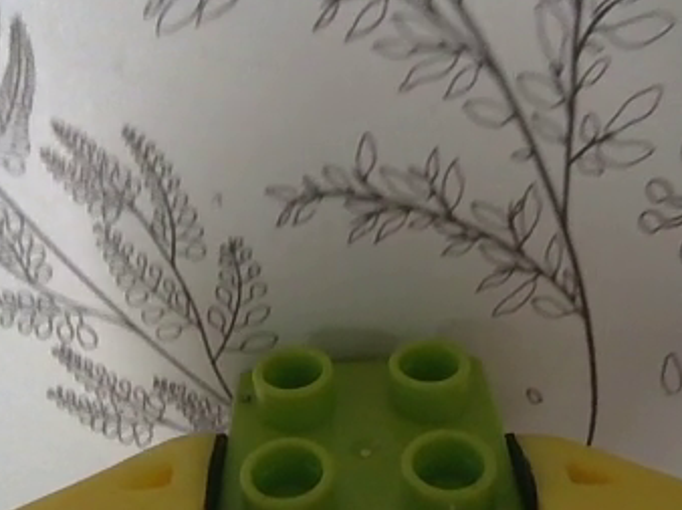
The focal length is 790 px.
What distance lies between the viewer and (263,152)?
0.301 feet

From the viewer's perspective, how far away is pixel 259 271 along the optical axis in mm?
99

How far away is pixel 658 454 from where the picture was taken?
0.118m

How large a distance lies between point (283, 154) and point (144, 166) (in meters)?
0.016

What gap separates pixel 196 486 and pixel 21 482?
44 millimetres

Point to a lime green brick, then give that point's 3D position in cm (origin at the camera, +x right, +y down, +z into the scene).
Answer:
(372, 462), at (0.3, 2.2, 8.8)

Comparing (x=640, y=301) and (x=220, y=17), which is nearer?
(x=220, y=17)

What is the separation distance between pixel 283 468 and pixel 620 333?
1.99 inches

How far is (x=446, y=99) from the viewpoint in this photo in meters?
0.090

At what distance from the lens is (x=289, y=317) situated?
10.3 cm

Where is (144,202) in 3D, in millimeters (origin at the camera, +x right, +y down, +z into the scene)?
(-23, -6, 94)

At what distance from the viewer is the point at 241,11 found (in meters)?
0.084

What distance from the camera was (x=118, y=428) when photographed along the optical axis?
109mm

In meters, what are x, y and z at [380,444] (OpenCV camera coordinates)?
(0.004, 0.021, 0.090)

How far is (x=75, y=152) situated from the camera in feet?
0.296
